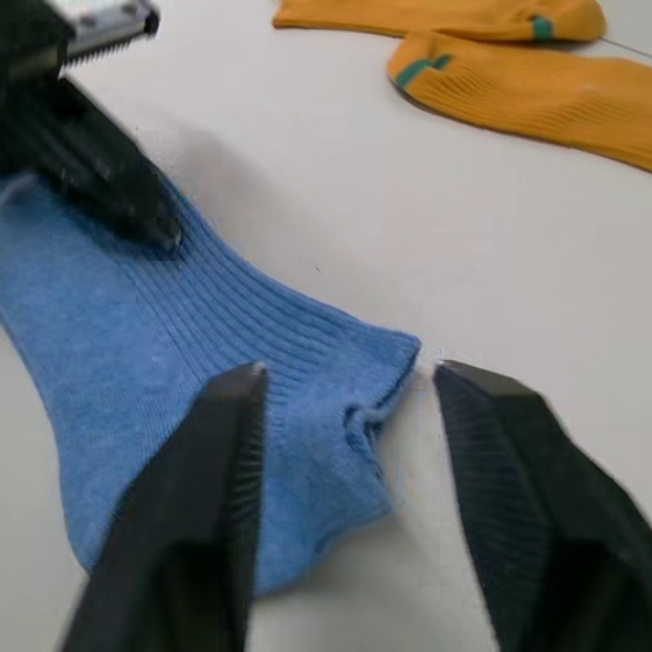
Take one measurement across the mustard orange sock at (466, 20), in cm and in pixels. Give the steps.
Real size ≈ 18.9 cm
Endpoints: (275, 20), (603, 20)
Apparent size = 603 − 275 = 328 px
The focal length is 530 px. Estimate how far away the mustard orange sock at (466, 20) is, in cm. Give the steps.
Depth = focal length × real size / apparent size = 530 × 18.9 / 328 = 30.5 cm
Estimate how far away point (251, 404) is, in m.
0.078
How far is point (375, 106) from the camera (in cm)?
25.8
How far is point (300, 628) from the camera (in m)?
0.113
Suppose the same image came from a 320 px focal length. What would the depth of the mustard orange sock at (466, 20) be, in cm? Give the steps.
Depth = focal length × real size / apparent size = 320 × 18.9 / 328 = 18.4 cm
